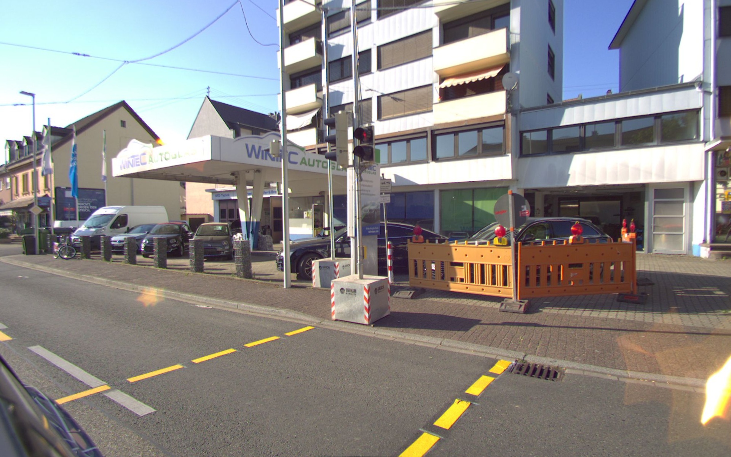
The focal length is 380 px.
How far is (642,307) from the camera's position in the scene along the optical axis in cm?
644

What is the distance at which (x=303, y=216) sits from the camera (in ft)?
87.4

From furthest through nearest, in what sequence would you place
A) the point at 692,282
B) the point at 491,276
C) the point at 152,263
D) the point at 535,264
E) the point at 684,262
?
the point at 152,263
the point at 684,262
the point at 692,282
the point at 491,276
the point at 535,264

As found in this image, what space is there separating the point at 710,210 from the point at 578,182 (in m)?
4.11

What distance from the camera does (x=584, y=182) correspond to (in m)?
15.1

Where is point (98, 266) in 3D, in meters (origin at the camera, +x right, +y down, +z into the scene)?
(-9.88, 1.45, 14.37)

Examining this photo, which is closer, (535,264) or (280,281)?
(535,264)

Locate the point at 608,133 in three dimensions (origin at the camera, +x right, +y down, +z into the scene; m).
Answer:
(12.64, -4.66, 19.31)

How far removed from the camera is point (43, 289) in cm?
951

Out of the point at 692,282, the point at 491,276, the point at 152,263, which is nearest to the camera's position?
the point at 491,276

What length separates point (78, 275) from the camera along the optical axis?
1203cm

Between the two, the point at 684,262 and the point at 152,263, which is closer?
the point at 684,262

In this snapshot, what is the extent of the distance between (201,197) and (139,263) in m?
38.6

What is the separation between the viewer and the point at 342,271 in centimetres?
827

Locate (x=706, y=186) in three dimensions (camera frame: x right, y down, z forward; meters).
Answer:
(11.87, -1.38, 13.02)

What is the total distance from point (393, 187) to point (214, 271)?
6.71 m

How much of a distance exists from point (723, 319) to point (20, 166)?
50839mm

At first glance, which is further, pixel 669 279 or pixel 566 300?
pixel 669 279

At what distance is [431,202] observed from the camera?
1924cm

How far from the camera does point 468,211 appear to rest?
710 inches

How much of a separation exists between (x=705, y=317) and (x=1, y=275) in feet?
60.8

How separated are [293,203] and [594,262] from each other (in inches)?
835

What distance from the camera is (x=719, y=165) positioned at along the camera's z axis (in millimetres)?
12868
